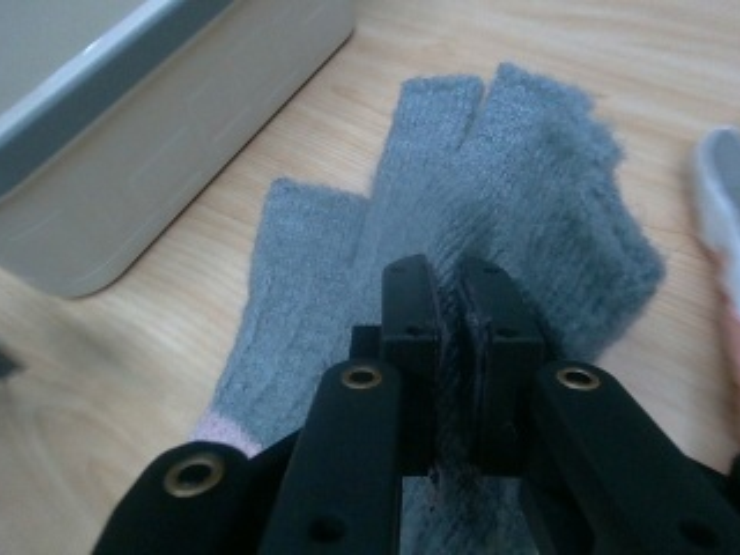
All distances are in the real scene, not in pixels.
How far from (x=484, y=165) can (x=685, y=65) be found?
0.188 m

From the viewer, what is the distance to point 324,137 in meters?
0.280

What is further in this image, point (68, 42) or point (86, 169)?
point (68, 42)

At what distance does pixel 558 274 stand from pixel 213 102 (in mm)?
198

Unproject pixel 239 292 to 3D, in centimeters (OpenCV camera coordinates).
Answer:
(-6.0, 0.7, 23.6)

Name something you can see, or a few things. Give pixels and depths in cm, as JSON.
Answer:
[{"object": "grey knit glove", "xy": [526, 197], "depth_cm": 14.1}]

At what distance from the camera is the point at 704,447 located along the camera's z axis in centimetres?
16.9

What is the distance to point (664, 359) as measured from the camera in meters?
0.186

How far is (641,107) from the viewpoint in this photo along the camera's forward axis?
25.3 cm

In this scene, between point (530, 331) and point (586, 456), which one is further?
point (530, 331)

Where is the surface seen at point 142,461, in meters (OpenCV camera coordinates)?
(-0.090, 0.073, 0.202)

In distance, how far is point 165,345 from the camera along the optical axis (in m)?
0.228

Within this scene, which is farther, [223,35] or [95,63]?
[223,35]

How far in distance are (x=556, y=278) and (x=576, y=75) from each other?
0.207m

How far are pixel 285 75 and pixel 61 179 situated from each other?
134 mm

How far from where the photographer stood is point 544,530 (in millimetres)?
67

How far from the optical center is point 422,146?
17.0cm

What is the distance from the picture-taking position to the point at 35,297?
10.07 inches
